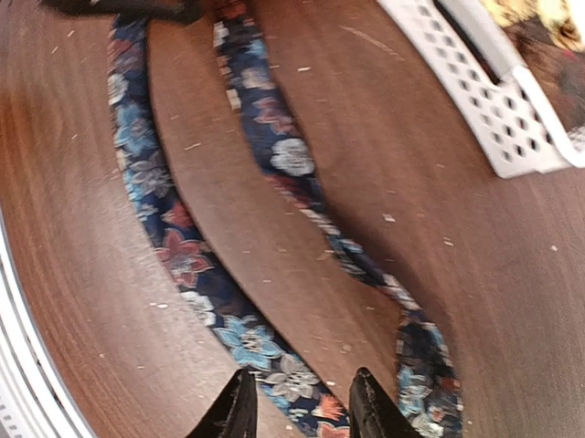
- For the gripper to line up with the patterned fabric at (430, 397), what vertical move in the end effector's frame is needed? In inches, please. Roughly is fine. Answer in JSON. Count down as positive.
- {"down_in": 4}
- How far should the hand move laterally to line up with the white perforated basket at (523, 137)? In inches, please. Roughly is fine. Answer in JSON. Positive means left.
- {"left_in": -6}
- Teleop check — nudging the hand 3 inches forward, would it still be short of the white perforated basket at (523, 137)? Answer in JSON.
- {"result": true}
